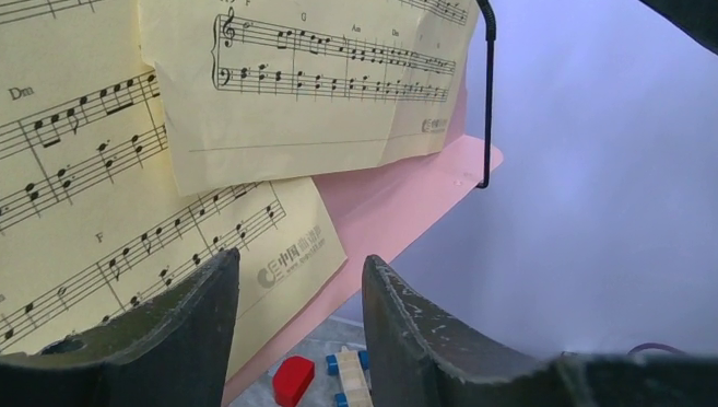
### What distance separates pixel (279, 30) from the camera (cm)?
Looks like 15.4 centimetres.

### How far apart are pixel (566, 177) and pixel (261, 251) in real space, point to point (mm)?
About 510 millimetres.

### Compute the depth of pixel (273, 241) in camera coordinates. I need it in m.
About 0.172 metres from the camera.

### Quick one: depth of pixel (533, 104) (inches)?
Around 21.8 inches.

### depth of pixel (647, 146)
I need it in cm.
Roughly 54.6 centimetres from the viewpoint.

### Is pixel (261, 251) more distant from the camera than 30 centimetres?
no

